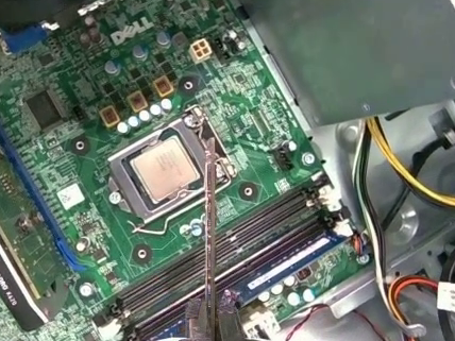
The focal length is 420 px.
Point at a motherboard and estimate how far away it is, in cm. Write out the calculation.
Position in the image: (32, 178)
Endpoints: (36, 45), (161, 336)
Size in pixels = √((161 - 36)² + (336 - 45)²) = 317 px
Real size ≈ 18.7 cm
Depth = focal length × real size / size in pixels = 420 × 18.7 / 317 = 24.8 cm
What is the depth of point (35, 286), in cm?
17.9
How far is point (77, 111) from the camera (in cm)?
24.6
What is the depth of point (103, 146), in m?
0.25
